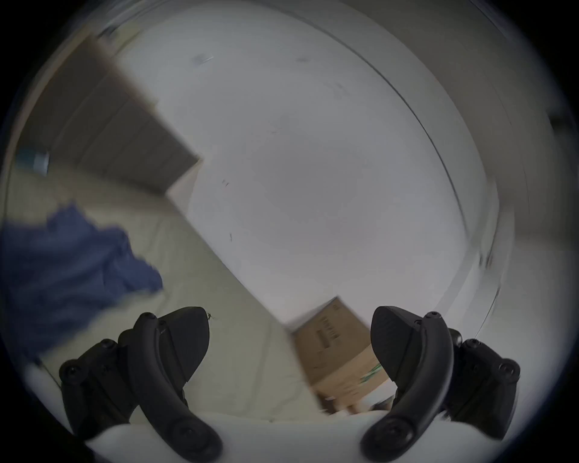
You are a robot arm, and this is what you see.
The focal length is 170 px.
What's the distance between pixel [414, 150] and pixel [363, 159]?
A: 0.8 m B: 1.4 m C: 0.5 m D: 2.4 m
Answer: A
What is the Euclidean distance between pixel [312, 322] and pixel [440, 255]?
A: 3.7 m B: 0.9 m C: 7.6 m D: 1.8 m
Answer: D
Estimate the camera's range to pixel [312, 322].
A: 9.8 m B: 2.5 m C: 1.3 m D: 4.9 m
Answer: C
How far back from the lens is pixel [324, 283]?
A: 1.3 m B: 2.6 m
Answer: A
